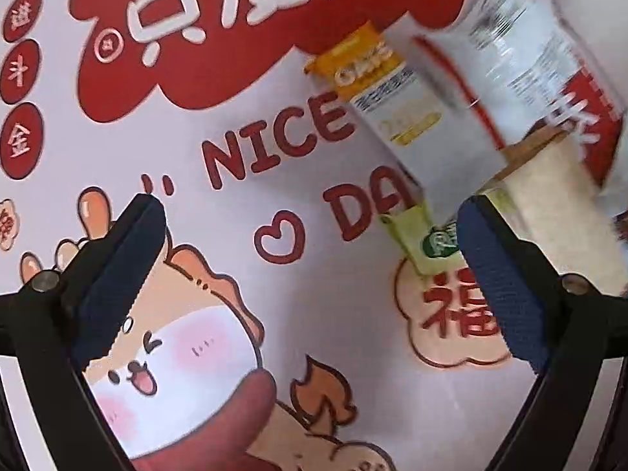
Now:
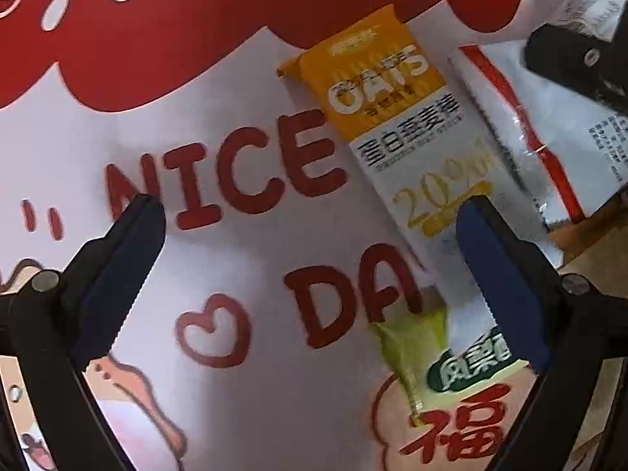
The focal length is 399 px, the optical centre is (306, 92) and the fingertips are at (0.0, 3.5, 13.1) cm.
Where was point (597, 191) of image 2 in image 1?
[519, 127]
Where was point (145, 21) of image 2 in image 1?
[217, 53]
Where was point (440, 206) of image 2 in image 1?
[415, 136]
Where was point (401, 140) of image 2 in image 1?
[383, 97]
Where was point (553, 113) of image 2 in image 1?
[481, 76]
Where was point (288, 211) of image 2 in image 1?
[320, 153]
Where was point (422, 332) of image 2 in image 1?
[415, 218]
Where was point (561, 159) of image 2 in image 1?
[490, 106]
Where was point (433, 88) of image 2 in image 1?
[397, 64]
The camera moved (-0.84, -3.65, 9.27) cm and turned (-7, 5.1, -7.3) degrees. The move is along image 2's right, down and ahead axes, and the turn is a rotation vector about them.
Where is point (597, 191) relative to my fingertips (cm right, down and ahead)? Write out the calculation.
Same point in image 1: (519, 127)
Lens distortion: too large to triangulate
Depth: about 11.6 cm
Right of the camera: about 10.9 cm
Down from the camera: about 3.7 cm
Offset = (right, down, depth) - fingertips = (10.9, 3.7, 11.6) - (0.0, 3.5, 13.1) = (10.9, 0.2, -1.5) cm
Would closing now pinch that exact spot? no
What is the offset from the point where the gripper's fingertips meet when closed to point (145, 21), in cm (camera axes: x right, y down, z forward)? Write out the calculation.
Same point in image 1: (217, 53)
Lens distortion: too large to triangulate
Depth: about 15.9 cm
Right of the camera: about -6.9 cm
Down from the camera: about -3.0 cm
Offset = (right, down, depth) - fingertips = (-6.9, -3.0, 15.9) - (0.0, 3.5, 13.1) = (-6.9, -6.5, 2.8) cm
Would closing now pinch that exact spot? no
